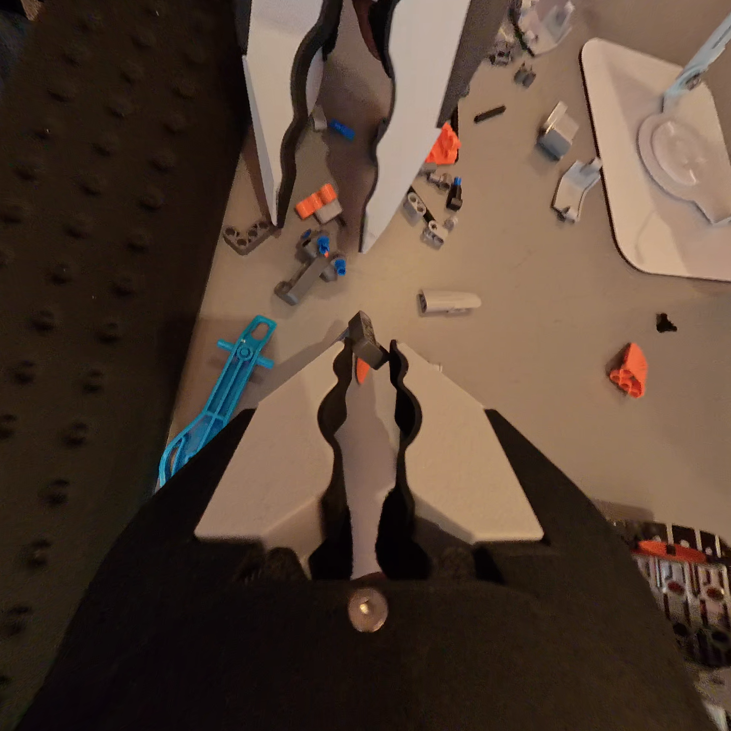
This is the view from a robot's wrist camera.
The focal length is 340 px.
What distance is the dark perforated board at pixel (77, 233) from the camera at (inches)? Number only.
6.0

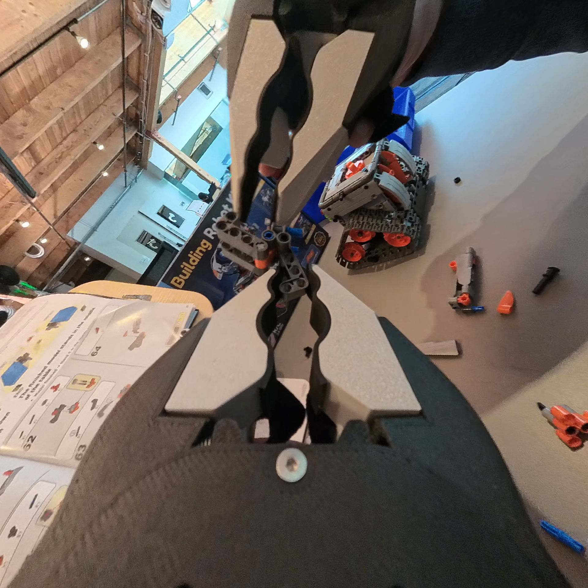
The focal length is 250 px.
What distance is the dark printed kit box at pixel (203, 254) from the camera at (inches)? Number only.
15.9

